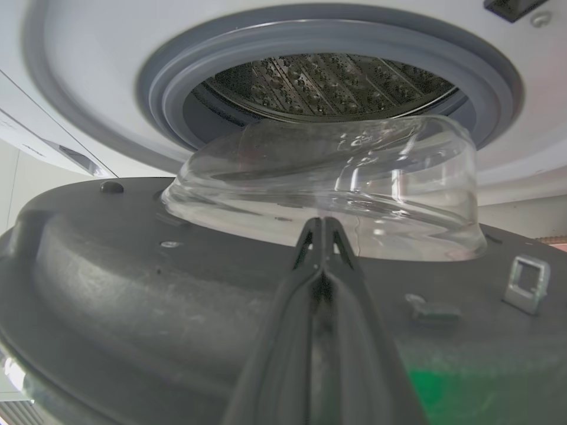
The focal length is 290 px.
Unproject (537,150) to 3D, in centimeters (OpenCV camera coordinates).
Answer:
(26.3, -6.5, 27.3)

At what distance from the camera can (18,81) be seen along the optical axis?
0.701 ft

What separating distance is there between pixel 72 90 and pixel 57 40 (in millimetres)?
69

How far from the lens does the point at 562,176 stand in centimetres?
31.3

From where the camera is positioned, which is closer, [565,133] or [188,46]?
[188,46]

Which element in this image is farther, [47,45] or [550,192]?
[550,192]

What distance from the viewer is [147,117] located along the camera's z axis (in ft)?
0.944

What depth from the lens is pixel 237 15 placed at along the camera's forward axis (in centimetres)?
15.7

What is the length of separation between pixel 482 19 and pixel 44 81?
0.279 m

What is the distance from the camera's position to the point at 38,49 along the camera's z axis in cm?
18.1

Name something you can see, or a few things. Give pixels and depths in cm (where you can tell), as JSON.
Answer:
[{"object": "metal latch hook", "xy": [525, 275]}, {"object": "grey gasket", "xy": [167, 88], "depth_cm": 23.1}, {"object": "steel drum", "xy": [326, 82]}, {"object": "glass bowl", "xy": [357, 176]}]

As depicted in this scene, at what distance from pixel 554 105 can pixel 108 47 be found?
0.313 metres

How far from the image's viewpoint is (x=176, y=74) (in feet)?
0.692

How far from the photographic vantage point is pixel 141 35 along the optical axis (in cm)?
17.7

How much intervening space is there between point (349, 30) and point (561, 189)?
1.372ft

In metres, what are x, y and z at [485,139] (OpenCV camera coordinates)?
(0.197, -0.072, 0.265)

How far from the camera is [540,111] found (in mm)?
207
